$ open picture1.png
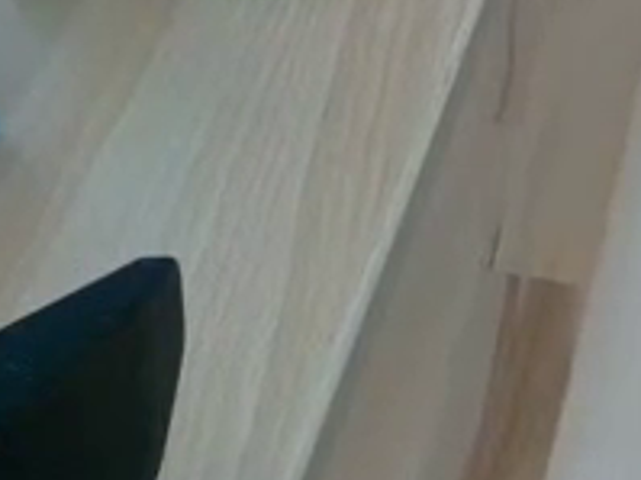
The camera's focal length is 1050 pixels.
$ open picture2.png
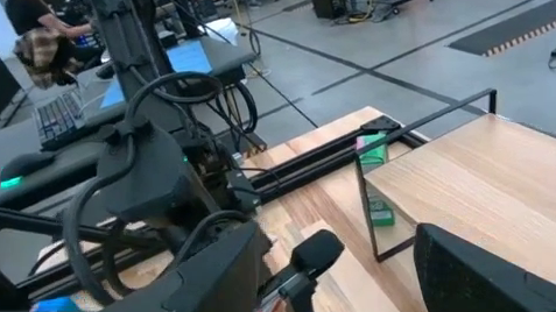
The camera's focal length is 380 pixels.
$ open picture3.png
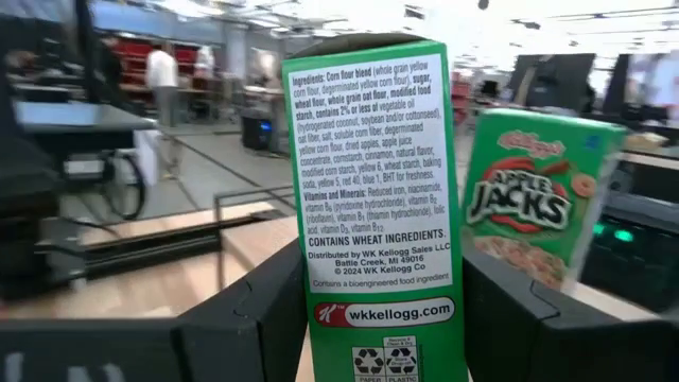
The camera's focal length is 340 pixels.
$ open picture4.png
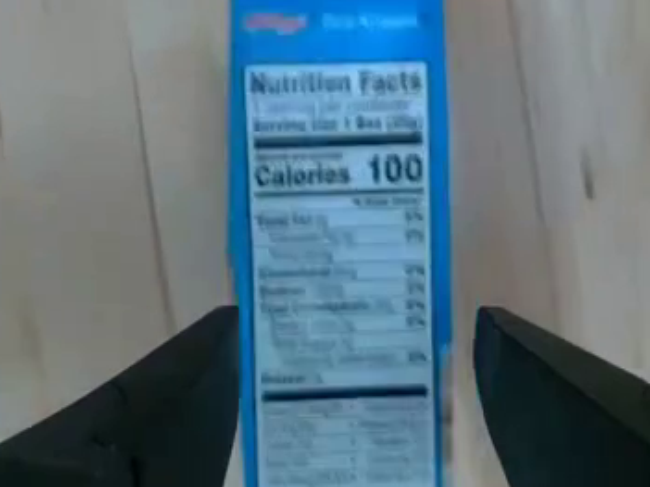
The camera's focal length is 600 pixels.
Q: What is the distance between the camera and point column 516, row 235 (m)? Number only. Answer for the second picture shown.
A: 0.306
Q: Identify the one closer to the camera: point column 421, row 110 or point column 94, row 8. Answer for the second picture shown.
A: point column 94, row 8
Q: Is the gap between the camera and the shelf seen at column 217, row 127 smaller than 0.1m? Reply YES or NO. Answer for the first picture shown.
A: NO
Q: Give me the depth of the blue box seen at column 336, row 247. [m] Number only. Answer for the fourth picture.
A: 0.124
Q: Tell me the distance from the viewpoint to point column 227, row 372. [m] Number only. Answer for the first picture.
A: 0.242
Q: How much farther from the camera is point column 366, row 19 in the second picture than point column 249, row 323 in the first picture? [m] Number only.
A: 4.615
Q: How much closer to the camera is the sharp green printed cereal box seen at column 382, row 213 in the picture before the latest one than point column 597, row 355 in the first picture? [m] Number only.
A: 0.286
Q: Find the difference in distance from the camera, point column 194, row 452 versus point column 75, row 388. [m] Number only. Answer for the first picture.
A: 0.150
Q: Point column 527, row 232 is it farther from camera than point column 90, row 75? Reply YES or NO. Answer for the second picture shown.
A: NO
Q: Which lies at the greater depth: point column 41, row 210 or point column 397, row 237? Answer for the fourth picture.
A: point column 41, row 210
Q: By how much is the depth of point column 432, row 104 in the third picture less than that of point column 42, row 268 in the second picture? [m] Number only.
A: 0.622
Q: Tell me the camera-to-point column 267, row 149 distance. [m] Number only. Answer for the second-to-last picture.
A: 4.913
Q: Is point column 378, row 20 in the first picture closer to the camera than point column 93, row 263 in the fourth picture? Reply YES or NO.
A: NO
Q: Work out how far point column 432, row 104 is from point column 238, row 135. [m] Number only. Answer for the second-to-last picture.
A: 5.742
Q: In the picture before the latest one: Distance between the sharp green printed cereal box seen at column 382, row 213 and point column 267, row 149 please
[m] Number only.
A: 4.989
